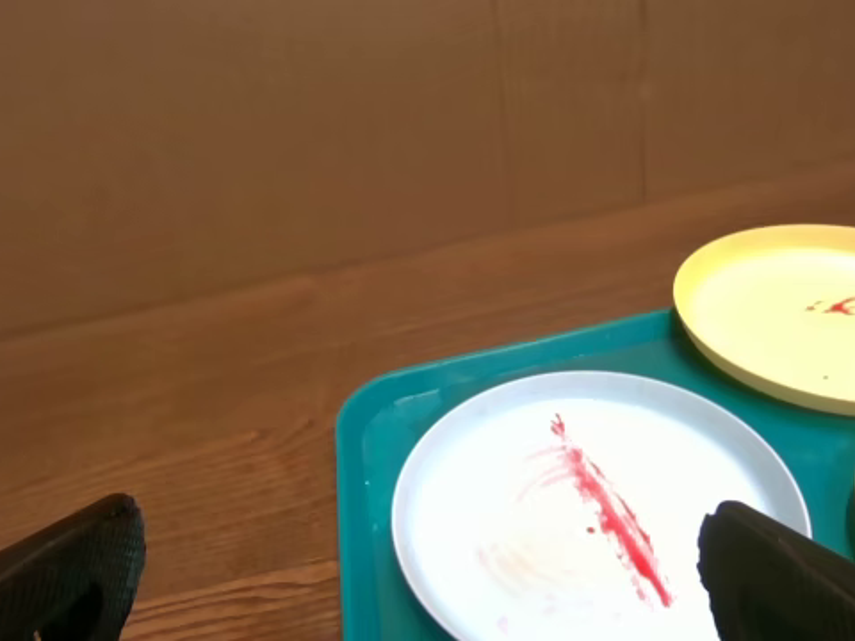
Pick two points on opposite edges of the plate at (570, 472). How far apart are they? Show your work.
Physical size ≈ 18.6 cm
Edge pixels: (392, 504), (804, 507)
Apparent size = √((804 - 392)² + (507 - 504)²) = 412 px
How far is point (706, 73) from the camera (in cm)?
58.3
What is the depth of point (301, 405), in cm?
41.7
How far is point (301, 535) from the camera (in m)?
0.312
